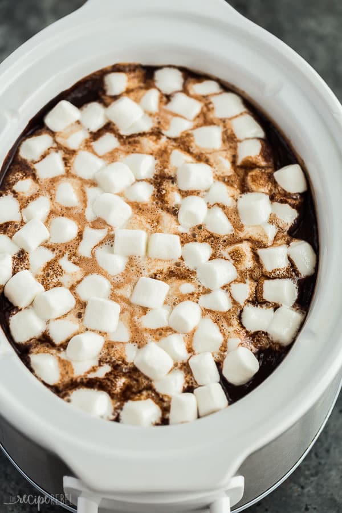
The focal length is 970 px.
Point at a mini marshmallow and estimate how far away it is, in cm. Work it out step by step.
Location: (216, 273)
Edge pixels: (197, 276), (236, 270)
Span in pixels = √((236 - 197)² + (276 - 270)²) = 39 px
Physical span ≈ 1.5 cm
Depth = focal length × physical span / span in pixels = 970 × 1.5 / 39 = 37.3 cm
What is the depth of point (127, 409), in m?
0.348
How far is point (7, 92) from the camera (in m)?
0.393
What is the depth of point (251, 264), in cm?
37.6
